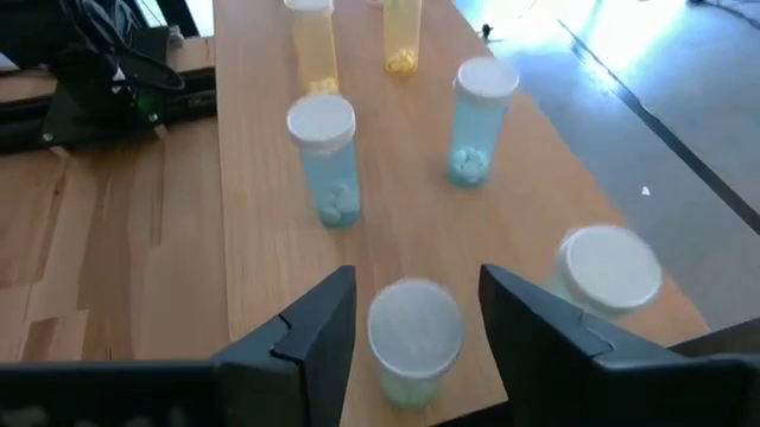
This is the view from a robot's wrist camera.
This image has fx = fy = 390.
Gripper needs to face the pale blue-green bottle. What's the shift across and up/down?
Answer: 0.1 inches to the left, then 0.3 inches down
